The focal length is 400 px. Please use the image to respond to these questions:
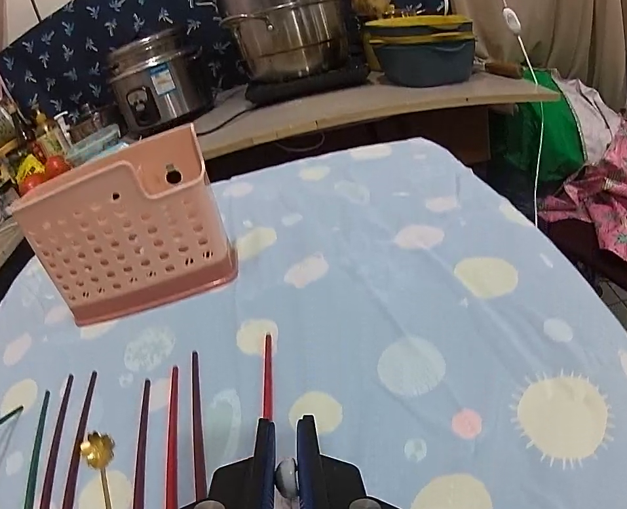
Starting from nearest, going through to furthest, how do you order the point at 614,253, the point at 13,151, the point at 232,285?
1. the point at 232,285
2. the point at 614,253
3. the point at 13,151

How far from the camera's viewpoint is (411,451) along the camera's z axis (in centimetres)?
20.5

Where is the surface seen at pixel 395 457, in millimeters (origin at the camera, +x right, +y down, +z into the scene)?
(48, 112, 204)

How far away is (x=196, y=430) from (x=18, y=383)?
9.33 inches

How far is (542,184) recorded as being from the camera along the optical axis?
33.50 inches

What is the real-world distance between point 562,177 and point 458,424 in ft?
2.78

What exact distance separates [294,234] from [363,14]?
77.8cm

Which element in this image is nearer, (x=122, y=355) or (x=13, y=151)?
(x=122, y=355)

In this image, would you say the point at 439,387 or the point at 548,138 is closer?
the point at 439,387

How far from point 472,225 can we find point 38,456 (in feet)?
1.45

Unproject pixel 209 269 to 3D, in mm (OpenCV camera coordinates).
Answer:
(-97, 13, 373)

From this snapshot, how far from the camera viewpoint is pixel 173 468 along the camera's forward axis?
8.67 inches

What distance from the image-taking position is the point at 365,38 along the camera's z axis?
951 millimetres

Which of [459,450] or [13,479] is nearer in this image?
[459,450]

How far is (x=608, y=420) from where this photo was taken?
0.19m

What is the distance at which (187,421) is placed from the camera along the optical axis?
0.827ft

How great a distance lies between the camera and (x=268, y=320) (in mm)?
320

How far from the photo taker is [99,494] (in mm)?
210

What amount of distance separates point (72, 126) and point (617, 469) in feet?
4.82

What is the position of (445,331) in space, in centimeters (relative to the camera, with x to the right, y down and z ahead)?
(9.4, 5.2, 27.3)

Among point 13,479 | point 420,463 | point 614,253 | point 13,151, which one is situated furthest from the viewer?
point 13,151

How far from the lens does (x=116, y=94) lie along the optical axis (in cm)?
91.3

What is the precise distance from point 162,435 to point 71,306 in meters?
0.20
